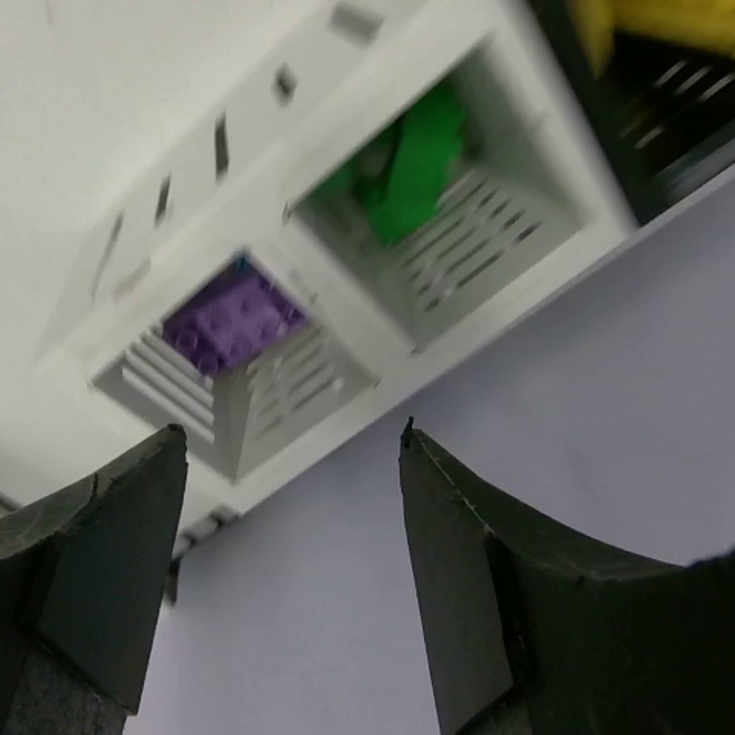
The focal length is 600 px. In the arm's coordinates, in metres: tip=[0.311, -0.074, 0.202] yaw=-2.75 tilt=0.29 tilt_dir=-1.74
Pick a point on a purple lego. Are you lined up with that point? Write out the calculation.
Purple lego: at (236, 314)
Spot straight below the gripper: (245, 175)
Error right in the image ~ -0.011 m
Error up in the image ~ -0.037 m
Image right, in the arm's axes = (cos(yaw), sin(yaw)) = (cos(-2.75), sin(-2.75)) = (-0.924, -0.382)
Image up, in the arm's axes = (-sin(yaw), cos(yaw)) = (0.382, -0.924)
Move = error right * image right + error up * image up = -0.011 * (-0.924, -0.382) + (-0.037) * (0.382, -0.924) = (-0.004, 0.038) m
New position = tip + move = (0.311, -0.074) + (-0.004, 0.038) = (0.307, -0.036) m
Length of the move = sqrt((-0.004)**2 + 0.038**2) = 0.038 m
Lined up (within 0.02 m)? 0.038 >= 0.02, so no
